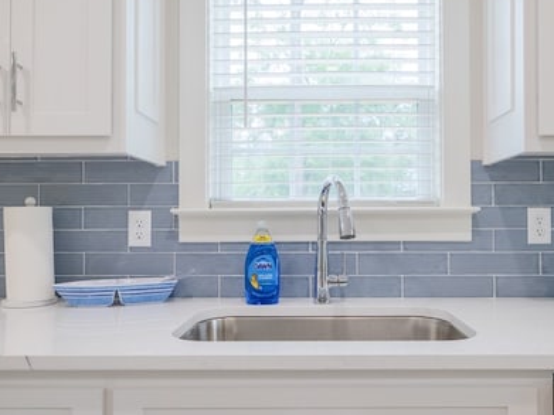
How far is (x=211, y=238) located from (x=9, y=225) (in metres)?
0.61

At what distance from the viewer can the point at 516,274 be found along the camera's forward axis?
5.79ft

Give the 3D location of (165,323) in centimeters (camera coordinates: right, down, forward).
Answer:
(-30, 31, 146)

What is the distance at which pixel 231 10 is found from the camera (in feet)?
6.18

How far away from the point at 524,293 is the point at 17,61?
170 centimetres

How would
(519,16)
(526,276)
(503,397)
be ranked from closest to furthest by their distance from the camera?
(503,397) < (519,16) < (526,276)

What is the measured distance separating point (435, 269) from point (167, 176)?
0.97m

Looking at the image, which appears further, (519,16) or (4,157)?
(4,157)

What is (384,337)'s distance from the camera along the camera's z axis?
167 cm

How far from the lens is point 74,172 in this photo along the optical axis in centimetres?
189

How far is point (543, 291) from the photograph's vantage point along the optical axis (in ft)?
5.75

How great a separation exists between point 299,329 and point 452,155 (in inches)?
30.4

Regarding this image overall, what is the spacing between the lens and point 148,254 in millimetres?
1873

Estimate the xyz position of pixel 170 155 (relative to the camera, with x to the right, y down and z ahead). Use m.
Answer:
(-0.36, -0.18, 1.88)

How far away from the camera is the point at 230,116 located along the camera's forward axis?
1.89 metres

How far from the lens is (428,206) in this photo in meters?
1.82

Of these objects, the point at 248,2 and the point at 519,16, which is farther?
the point at 248,2

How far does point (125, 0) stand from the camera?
1525 mm

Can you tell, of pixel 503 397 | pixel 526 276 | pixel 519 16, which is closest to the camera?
pixel 503 397

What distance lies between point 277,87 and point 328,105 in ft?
0.61

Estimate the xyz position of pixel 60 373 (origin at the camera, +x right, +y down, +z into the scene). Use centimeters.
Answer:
(-46, 35, 117)

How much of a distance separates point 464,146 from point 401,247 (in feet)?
1.32

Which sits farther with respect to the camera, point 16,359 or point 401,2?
point 401,2
